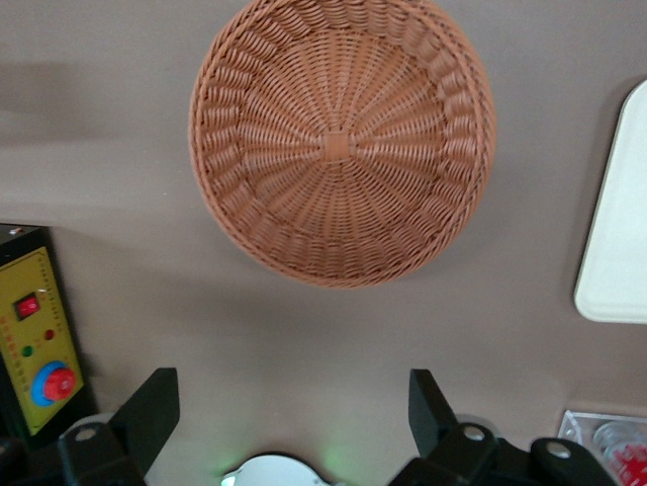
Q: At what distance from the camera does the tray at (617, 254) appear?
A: 43.3 centimeters
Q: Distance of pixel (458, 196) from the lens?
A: 38.4 centimeters
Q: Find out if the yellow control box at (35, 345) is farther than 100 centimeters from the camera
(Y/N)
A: N
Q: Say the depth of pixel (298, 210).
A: 44.8 centimeters
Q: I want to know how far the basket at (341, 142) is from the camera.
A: 41.3 centimeters
